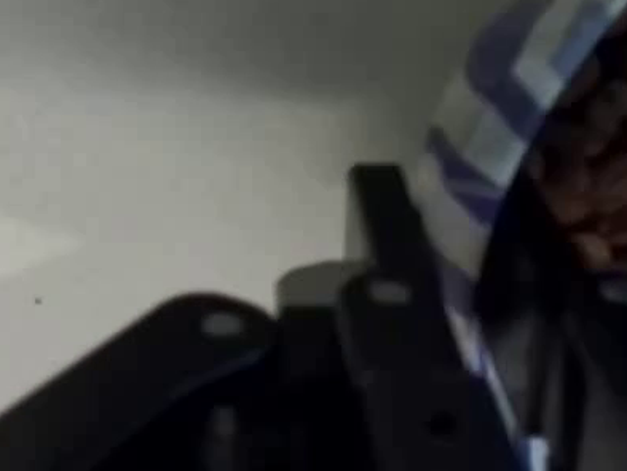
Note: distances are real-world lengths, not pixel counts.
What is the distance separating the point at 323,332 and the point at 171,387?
0.025m

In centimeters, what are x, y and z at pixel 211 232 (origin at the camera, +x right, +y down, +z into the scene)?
(-1.6, -0.1, 18.4)

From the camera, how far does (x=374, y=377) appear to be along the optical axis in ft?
0.357

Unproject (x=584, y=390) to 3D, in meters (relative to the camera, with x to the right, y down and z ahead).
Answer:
(0.027, 0.015, 0.121)

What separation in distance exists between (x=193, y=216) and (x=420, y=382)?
0.266 ft

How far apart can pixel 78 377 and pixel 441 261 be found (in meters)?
0.054

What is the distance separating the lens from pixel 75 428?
10.4 centimetres

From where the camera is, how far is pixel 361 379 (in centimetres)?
11.2

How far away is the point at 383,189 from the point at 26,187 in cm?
5.4

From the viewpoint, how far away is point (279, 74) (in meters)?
0.170

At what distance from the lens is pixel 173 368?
114 millimetres

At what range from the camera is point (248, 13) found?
163mm

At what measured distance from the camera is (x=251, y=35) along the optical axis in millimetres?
165

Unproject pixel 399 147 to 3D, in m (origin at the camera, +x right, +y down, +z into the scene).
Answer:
(0.013, -0.014, 0.182)

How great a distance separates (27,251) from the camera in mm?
179

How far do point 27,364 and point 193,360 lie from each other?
85 millimetres

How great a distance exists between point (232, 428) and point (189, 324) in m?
0.012

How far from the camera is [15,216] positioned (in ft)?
0.573
